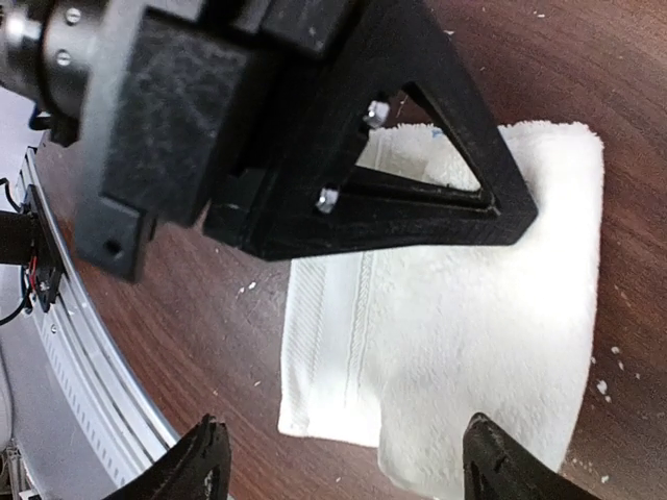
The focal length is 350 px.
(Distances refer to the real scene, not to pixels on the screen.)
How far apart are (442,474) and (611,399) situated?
74 mm

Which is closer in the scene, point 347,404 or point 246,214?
point 246,214

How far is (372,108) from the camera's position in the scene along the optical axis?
63mm

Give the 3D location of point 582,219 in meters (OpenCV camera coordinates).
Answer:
(0.078, -0.009, 0.095)

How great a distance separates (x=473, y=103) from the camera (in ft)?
0.227

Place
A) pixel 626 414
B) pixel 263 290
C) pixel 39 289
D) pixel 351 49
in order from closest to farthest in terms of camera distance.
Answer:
pixel 351 49, pixel 626 414, pixel 263 290, pixel 39 289

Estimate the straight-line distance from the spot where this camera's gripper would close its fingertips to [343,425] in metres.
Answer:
0.055

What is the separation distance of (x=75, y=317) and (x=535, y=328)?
1.179 ft

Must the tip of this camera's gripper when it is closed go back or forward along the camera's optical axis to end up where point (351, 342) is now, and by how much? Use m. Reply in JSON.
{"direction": "forward", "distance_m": 0.050}

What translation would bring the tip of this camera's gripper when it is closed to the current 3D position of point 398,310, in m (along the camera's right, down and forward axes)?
(0.021, -0.031, 0.040)

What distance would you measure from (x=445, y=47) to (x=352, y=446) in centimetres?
15.9

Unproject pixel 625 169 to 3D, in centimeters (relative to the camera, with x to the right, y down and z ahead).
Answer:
(11.5, -3.2, 10.7)

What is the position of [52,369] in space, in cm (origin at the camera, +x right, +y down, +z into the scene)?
(-32.2, 13.7, 29.1)

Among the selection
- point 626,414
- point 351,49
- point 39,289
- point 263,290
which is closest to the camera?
point 351,49

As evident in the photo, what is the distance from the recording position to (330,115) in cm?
6.2

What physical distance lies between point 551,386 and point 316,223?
9.1 centimetres

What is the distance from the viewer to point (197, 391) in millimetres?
191

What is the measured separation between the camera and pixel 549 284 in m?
0.101

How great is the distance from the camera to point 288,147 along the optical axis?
0.065m

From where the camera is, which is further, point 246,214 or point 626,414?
point 626,414

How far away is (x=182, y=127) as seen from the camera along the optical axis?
0.042 metres

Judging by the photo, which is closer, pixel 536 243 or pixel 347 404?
pixel 536 243

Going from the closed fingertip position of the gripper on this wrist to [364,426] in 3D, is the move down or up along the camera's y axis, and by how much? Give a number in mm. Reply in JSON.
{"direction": "down", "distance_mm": 22}

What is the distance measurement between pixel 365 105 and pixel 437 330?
0.287ft

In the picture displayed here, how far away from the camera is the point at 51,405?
29.4 cm

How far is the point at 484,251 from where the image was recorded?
115mm

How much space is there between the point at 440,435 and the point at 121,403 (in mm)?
246
